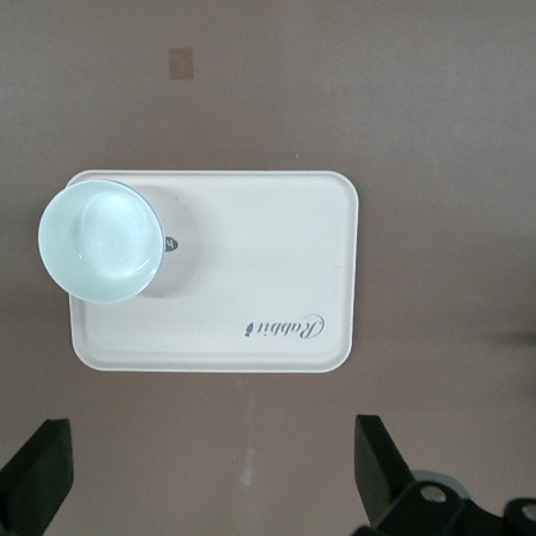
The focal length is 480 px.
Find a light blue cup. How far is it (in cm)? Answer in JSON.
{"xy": [100, 232], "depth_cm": 49.7}
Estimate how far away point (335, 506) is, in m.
0.57
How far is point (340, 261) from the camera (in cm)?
51.3
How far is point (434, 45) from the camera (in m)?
0.47
